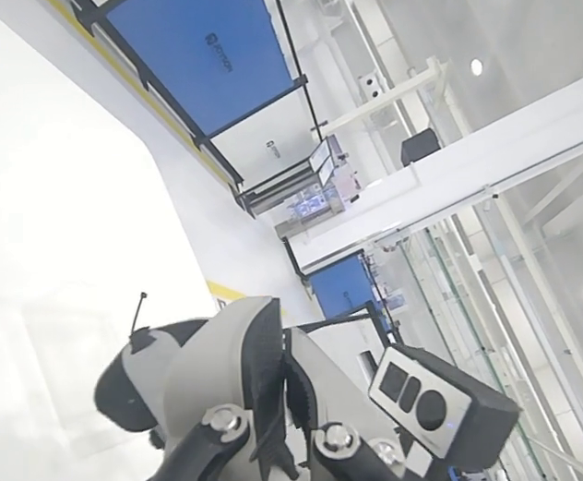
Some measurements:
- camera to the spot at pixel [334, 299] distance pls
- Approximately 155.0 in.
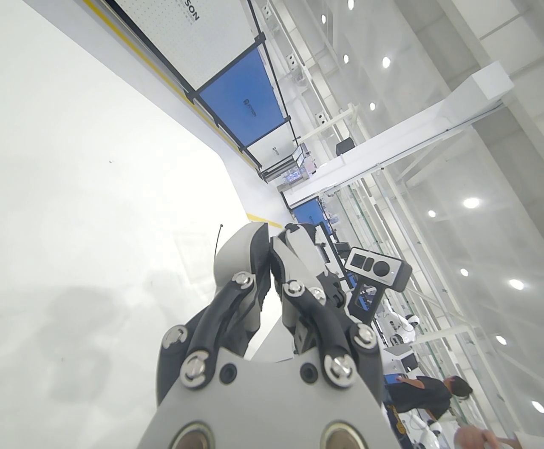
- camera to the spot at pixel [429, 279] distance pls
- Approximately 155.2 in.
